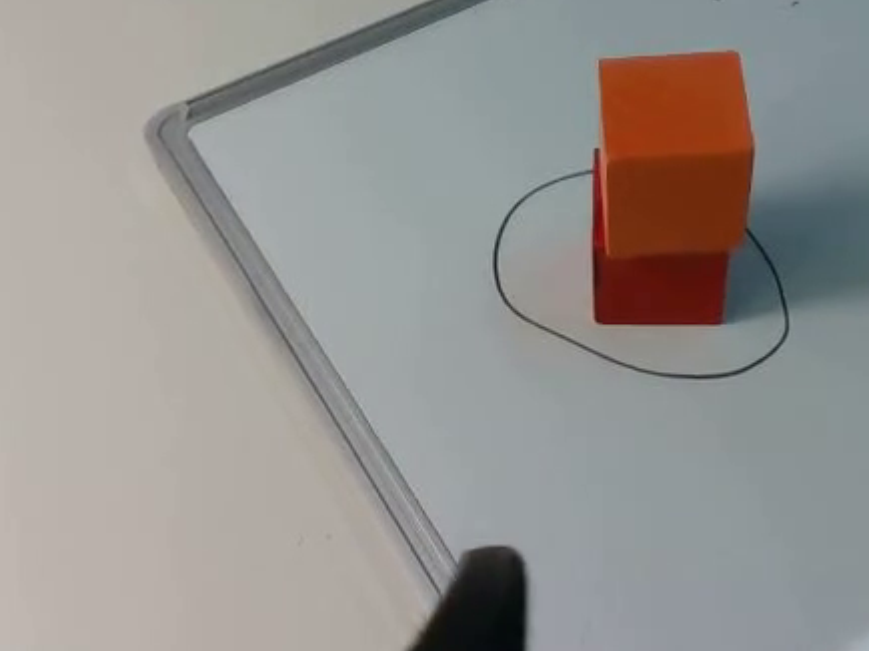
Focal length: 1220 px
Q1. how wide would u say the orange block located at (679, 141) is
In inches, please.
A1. 1.9 in

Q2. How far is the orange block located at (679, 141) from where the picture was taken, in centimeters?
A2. 40.2 cm

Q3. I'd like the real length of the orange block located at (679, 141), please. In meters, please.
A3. 0.069 m

